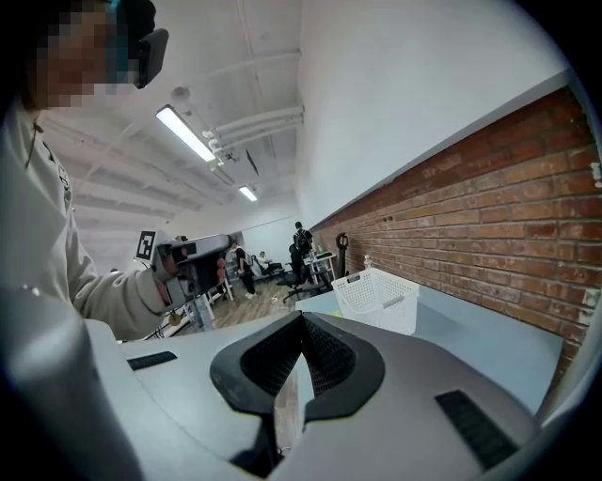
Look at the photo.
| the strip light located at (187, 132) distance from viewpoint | 1.17 m |
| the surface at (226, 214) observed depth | 4.93 m |
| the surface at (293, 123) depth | 1.56 m |
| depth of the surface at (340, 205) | 1.36 m |
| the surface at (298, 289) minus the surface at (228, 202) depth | -2.01 m |
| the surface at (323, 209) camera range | 2.06 m |
